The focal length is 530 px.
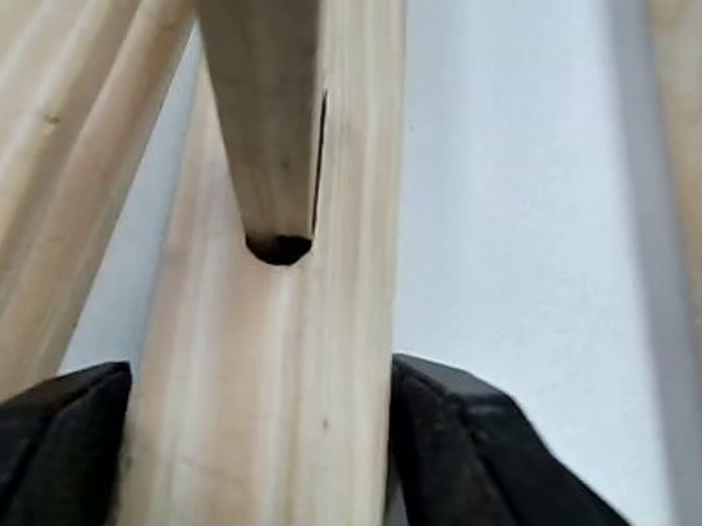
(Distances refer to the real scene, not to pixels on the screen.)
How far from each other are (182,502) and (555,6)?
0.506 feet

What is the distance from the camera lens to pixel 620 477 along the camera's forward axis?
10.4cm

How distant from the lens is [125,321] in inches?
4.26

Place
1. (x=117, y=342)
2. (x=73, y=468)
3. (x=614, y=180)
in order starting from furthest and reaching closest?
(x=614, y=180) > (x=117, y=342) > (x=73, y=468)

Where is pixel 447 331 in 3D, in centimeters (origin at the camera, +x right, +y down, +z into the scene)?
(2.0, 1.5, 11.5)

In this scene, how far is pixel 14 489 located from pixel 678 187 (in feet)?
0.448

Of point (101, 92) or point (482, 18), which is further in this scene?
point (482, 18)

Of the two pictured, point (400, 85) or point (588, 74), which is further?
point (588, 74)

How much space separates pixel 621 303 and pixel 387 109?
2.47 inches

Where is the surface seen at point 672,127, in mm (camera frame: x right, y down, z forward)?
(70, -29, 134)

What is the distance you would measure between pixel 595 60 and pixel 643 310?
0.067 meters

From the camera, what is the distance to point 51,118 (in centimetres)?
10.6

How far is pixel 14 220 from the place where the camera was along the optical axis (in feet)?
0.309

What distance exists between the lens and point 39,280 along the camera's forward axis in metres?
0.098

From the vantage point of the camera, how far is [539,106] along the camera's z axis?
0.144m

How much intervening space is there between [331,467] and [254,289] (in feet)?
0.103

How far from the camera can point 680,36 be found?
0.452ft

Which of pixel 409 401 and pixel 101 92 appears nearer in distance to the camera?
pixel 409 401

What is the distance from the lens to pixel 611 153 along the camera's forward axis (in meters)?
0.138

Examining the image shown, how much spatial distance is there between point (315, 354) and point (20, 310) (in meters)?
0.058

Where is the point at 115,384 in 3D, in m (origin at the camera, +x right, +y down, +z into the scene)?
(-0.038, 0.020, 0.080)

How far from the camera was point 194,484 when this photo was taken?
7.4 centimetres

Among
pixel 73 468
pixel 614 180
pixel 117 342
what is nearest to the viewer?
pixel 73 468
